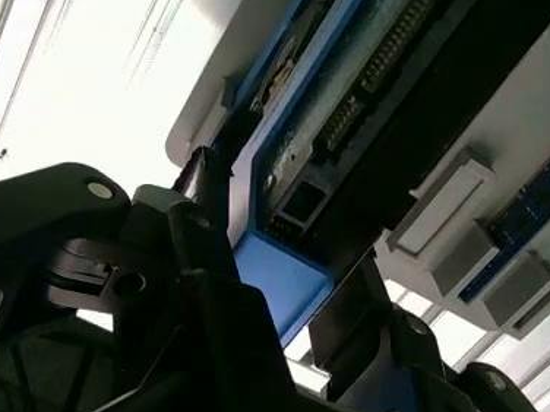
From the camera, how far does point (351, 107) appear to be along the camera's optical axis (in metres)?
0.113

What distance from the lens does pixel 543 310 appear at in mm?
289

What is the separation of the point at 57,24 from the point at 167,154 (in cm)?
7.3

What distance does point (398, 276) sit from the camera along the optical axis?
0.303 meters

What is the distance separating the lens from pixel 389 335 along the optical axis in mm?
115

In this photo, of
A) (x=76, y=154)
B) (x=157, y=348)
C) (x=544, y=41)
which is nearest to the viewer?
(x=157, y=348)

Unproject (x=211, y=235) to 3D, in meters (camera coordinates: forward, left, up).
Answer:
(0.112, 0.012, -0.006)

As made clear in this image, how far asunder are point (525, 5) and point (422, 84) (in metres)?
0.020

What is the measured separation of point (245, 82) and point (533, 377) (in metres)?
0.251

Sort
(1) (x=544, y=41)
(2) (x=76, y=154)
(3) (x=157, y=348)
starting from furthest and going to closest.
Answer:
(2) (x=76, y=154) → (1) (x=544, y=41) → (3) (x=157, y=348)

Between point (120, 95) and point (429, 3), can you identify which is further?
point (120, 95)

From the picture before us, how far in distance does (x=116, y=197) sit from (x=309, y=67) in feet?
0.197

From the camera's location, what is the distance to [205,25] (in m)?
0.254

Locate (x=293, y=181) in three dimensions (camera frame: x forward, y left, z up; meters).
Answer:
(0.116, -0.003, 0.005)

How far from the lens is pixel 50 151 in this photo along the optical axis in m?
0.277

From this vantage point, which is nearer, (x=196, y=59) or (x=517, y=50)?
(x=517, y=50)

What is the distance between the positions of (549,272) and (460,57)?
0.216m

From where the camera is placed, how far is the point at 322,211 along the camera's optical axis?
0.389ft

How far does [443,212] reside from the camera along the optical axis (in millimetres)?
280

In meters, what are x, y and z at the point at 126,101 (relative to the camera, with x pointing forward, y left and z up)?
(0.268, 0.069, 0.048)

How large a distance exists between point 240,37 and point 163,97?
45 mm

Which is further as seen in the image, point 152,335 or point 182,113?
point 182,113

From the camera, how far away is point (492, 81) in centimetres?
10.7
